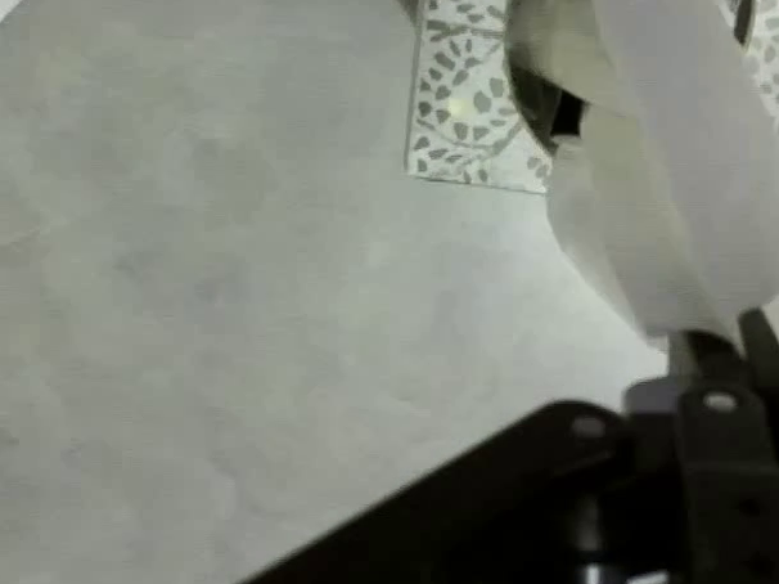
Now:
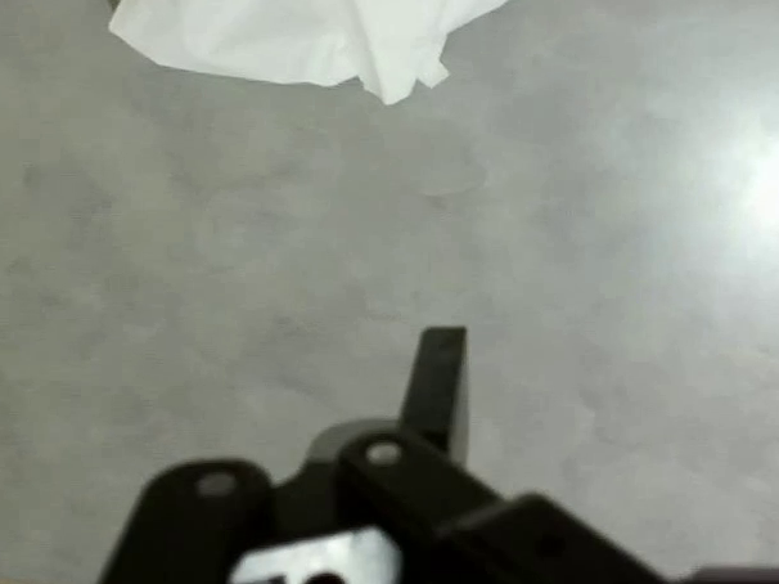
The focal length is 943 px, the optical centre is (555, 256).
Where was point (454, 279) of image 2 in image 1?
[37, 340]
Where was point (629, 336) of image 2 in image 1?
[251, 391]
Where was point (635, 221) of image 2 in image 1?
[226, 263]
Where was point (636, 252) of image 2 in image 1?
[236, 297]
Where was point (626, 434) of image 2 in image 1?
[275, 500]
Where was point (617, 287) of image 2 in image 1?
[224, 338]
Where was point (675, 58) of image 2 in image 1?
[224, 75]
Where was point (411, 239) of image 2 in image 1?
out of view
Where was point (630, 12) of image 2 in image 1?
[160, 25]
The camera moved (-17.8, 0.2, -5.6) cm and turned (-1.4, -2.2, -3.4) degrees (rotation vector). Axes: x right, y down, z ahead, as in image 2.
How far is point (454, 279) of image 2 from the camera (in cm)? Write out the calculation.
In image 1: (37, 340)
Lens distortion: small
With the camera's turn undone = (37, 340) rotated by (1.4, 2.2, 3.4) degrees = (81, 286)
Shift in x = 81 - 454 = -373 px
Pixels from centre = 81 - 555 = -474 px
Depth = (focal length × move right - pixels from centre × move ahead) / shift = (943 × (-17.8) - (-474) × (-5.6)) / (-373) = (-16785.4 - 2654.4) / (-373) = -19439.8 / (-373) = 52.1 cm
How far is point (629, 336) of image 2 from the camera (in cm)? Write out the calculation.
In image 1: (251, 391)
Lens distortion: small
With the camera's turn undone = (251, 391) rotated by (1.4, 2.2, 3.4) degrees = (285, 349)
Shift in x = 285 - 629 = -344 px
Pixels from centre = 285 - 555 = -270 px
Depth = (focal length × move right - pixels from centre × move ahead) / shift = (943 × (-17.8) - (-270) × (-5.6)) / (-344) = (-16785.4 - 1512) / (-344) = -18297.4 / (-344) = 53.2 cm
